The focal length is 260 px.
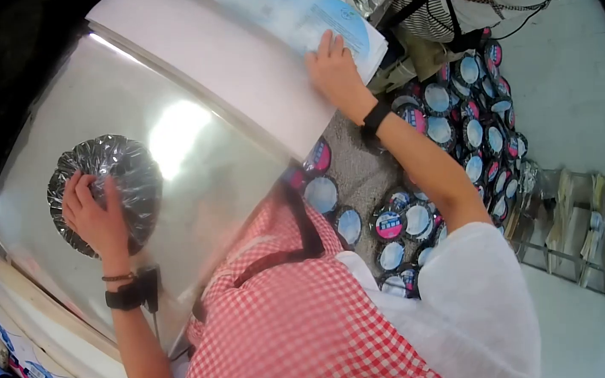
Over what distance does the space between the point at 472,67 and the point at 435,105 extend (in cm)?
37.5

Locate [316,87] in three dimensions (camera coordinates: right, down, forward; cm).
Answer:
(2.5, -16.5, 40.5)

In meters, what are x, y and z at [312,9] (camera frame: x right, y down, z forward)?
(0.025, -0.313, 0.378)

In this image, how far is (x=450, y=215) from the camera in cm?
30.0

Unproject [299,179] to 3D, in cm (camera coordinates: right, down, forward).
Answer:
(-1.3, -3.7, 105.1)

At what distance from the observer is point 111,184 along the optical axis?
0.967 feet

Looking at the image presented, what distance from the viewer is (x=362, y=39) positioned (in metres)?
0.422

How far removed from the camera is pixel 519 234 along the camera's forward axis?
68.21 inches

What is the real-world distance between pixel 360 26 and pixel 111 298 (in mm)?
606

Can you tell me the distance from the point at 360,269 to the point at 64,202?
0.435 metres

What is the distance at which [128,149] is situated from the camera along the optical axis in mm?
313

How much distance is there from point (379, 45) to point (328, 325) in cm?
47.8

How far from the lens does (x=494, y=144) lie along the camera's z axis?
128.1cm

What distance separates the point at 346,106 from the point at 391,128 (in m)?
0.075

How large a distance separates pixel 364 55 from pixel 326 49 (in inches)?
3.40

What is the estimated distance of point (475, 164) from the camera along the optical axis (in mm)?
1268

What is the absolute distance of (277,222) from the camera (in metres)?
0.409

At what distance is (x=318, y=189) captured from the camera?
1.125 meters
